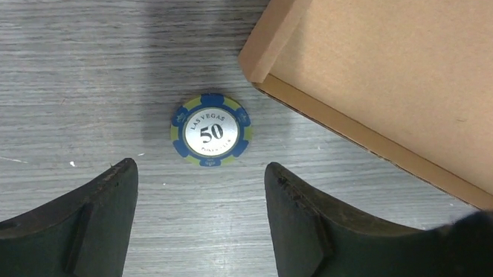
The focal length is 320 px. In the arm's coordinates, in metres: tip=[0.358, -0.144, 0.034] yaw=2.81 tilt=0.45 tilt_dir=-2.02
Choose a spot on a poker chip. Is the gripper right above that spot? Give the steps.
Poker chip: at (210, 125)
Where the gripper would land: (198, 151)
Error right in the picture ≈ 0.006 m
Error up in the picture ≈ 0.015 m
Picture right, in the arm's axes = (cos(yaw), sin(yaw)) = (cos(2.81), sin(2.81)) = (-0.946, 0.326)
Picture up, in the arm's axes = (-sin(yaw), cos(yaw)) = (-0.326, -0.946)
Move = error right * picture right + error up * picture up = 0.006 * (-0.946, 0.326) + 0.015 * (-0.326, -0.946) = (-0.011, -0.012) m
New position = tip + move = (0.358, -0.144) + (-0.011, -0.012) = (0.347, -0.156) m
Distance to move = sqrt((-0.011)^2 + (-0.012)^2) = 0.016 m
Lined up (within 0.02 m)? 0.016 < 0.02, so yes
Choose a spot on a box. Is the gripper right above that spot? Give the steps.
Box: at (381, 48)
Where the gripper would land: (198, 151)
Error right in the picture ≈ 0.083 m
Error up in the picture ≈ 0.052 m
Picture right, in the arm's axes = (cos(yaw), sin(yaw)) = (cos(2.81), sin(2.81)) = (-0.946, 0.326)
Picture up, in the arm's axes = (-sin(yaw), cos(yaw)) = (-0.326, -0.946)
Move = error right * picture right + error up * picture up = 0.083 * (-0.946, 0.326) + 0.052 * (-0.326, -0.946) = (-0.095, -0.022) m
New position = tip + move = (0.358, -0.144) + (-0.095, -0.022) = (0.263, -0.166) m
Distance to move = sqrt((-0.095)^2 + (-0.022)^2) = 0.098 m
Lined up (within 0.02 m)? 0.098 >= 0.02, so no
